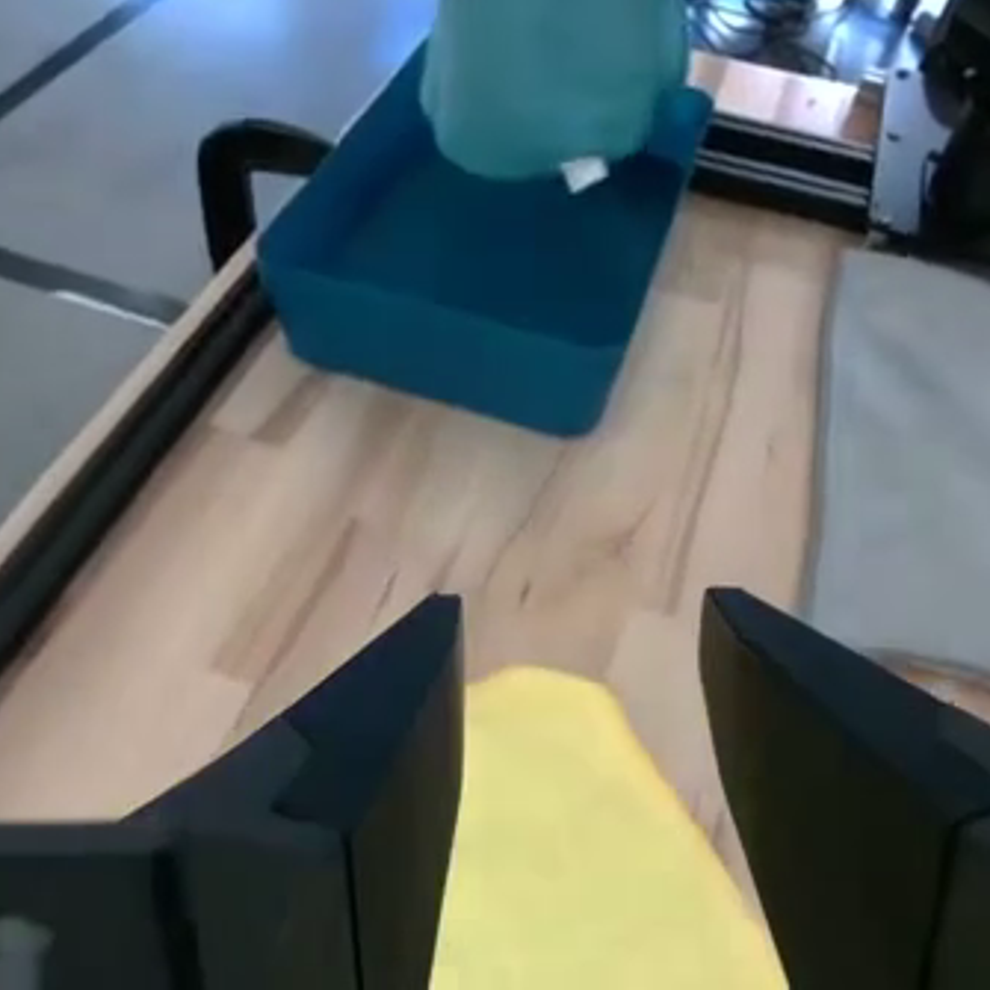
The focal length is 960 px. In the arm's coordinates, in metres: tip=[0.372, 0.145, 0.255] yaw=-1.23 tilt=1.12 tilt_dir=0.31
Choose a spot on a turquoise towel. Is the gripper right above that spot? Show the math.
Turquoise towel: pixel (557, 42)
Where the gripper would land: below the image
Error right in the image ≈ 0.029 m
Error up in the image ≈ 0.429 m
Image right, in the arm's axes = (cos(yaw), sin(yaw)) = (cos(-1.23), sin(-1.23)) = (0.334, -0.942)
Image up, in the arm's axes = (-sin(yaw), cos(yaw)) = (0.942, 0.334)
Move = error right × image right + error up × image up = 0.029 × (0.334, -0.942) + 0.429 × (0.942, 0.334) = (0.414, 0.116) m
Goal = tip + move = (0.372, 0.145) + (0.414, 0.116) = (0.786, 0.261) m
Length of the move = √(0.414² + 0.116²) = 0.430 m
Lined up (within 0.02 m)? 0.430 ≥ 0.02, so no
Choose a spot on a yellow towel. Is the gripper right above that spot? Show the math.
Yellow towel: pixel (589, 902)
Where the gripper would land: below the image
Error right in the image ≈ 0.039 m
Error up in the image ≈ 0.060 m
Image right, in the arm's axes = (cos(yaw), sin(yaw)) = (cos(-1.23), sin(-1.23)) = (0.334, -0.942)
Image up, in the arm's axes = (-sin(yaw), cos(yaw)) = (0.942, 0.334)
Move = error right × image right + error up × image up = 0.039 × (0.334, -0.942) + 0.060 × (0.942, 0.334) = (0.070, -0.017) m
Goal = tip + move = (0.372, 0.145) + (0.070, -0.017) = (0.442, 0.128) m
Length of the move = √(0.070² + (-0.017)²) = 0.072 m
Lined up (within 0.02 m)? 0.072 ≥ 0.02, so no
